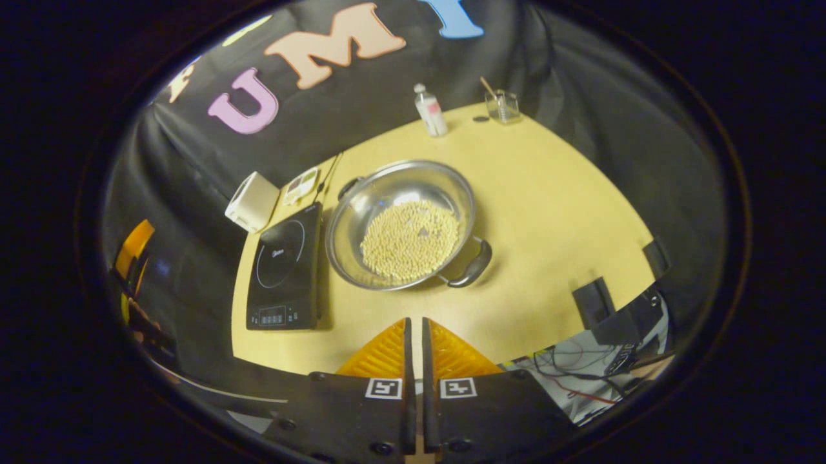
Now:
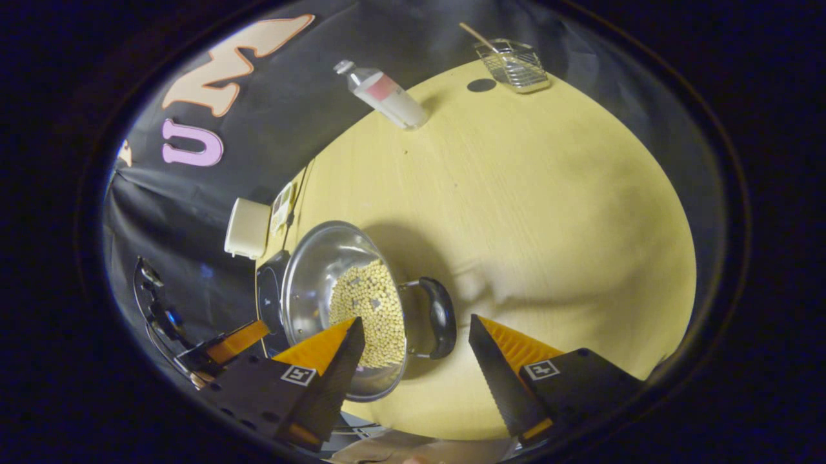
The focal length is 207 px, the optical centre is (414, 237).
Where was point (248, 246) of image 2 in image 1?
[252, 214]
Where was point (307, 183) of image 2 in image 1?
[337, 166]
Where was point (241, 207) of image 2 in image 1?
[257, 179]
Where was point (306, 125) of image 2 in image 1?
[352, 123]
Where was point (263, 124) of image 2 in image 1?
[322, 110]
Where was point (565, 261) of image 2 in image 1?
[535, 184]
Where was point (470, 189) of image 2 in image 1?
[479, 161]
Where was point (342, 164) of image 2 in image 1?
[378, 154]
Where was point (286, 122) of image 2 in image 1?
[339, 116]
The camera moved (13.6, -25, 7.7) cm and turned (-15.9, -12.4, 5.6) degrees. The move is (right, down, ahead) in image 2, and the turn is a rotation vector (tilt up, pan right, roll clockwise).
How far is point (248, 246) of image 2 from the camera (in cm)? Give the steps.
Same point in image 1: (252, 214)
Lens distortion: too large to triangulate
Estimated depth ≈ 56.9 cm
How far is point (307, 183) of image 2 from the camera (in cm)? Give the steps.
Same point in image 1: (337, 166)
Lens distortion: too large to triangulate
Estimated depth ≈ 52.1 cm
